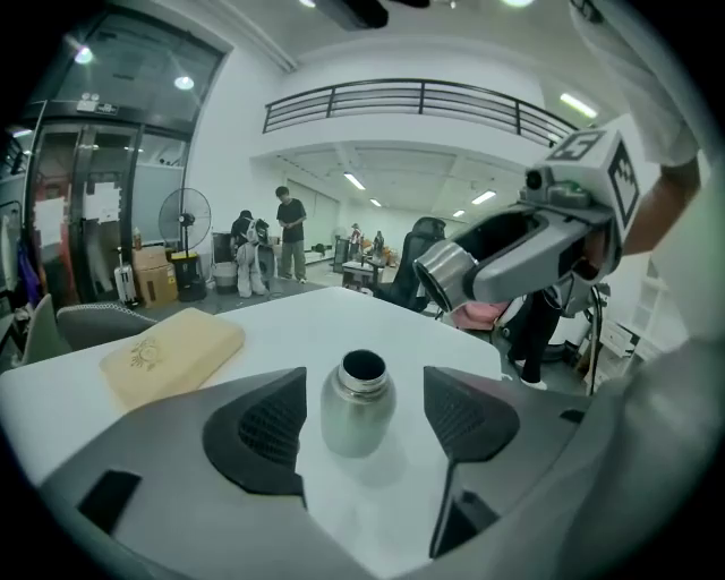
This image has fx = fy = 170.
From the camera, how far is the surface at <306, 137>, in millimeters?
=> 2169 millimeters
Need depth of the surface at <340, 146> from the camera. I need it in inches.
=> 88.5 inches
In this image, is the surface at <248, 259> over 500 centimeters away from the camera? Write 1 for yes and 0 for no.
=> 0
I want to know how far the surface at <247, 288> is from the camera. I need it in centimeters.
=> 204.1 centimeters
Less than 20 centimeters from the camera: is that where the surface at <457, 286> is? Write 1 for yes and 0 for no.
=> 1
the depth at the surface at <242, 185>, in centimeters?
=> 255.6 centimeters
